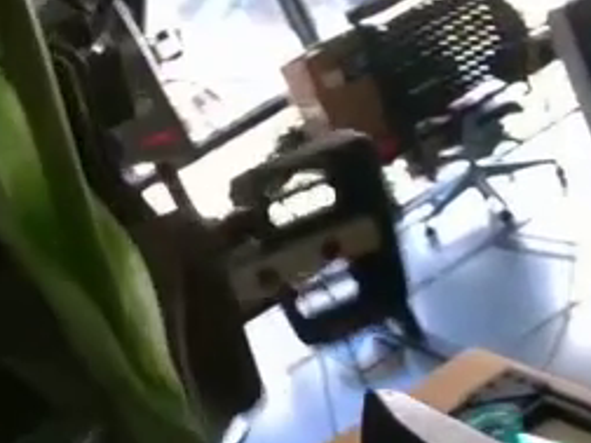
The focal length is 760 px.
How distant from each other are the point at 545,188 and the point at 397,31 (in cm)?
157.2

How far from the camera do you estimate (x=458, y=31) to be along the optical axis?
2349mm

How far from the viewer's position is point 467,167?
3723mm

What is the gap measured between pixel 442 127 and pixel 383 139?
0.595 feet

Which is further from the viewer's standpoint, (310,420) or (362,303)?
(310,420)

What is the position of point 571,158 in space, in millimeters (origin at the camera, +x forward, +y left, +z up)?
(3537, -1171, 262)

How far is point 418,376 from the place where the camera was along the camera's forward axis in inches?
102.80

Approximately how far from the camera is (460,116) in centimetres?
241.7

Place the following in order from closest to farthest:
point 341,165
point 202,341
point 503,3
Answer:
point 202,341
point 341,165
point 503,3

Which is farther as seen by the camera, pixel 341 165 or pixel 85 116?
pixel 341 165

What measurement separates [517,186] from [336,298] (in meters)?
3.603

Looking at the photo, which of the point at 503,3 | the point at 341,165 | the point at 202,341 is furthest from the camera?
the point at 503,3

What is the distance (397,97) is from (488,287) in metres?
1.028

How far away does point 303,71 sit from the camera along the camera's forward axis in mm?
2378

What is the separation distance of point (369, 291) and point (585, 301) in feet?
8.471

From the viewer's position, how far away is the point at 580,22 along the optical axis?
2286 millimetres

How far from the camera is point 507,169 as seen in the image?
368.3 centimetres

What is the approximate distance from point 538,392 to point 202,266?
2.034ft

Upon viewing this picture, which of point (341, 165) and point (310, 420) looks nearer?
point (341, 165)

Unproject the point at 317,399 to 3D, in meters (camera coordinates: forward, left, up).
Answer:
(2.687, -0.073, -0.633)

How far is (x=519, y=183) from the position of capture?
370.2 centimetres

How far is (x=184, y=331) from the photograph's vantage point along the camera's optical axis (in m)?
0.187

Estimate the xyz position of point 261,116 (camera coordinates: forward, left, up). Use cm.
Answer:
(364.1, 17.3, 48.8)
